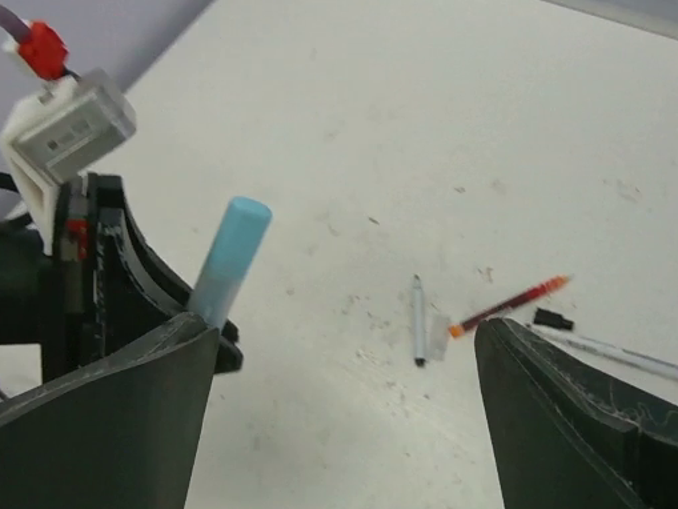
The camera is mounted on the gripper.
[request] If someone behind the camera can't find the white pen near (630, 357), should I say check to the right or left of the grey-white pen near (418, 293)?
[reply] Right
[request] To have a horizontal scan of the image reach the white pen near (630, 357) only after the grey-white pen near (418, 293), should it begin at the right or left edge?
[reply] Left
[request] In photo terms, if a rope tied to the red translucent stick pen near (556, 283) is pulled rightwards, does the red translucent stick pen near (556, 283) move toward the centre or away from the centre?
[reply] Away from the centre
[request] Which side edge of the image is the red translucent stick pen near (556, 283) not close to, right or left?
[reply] Left
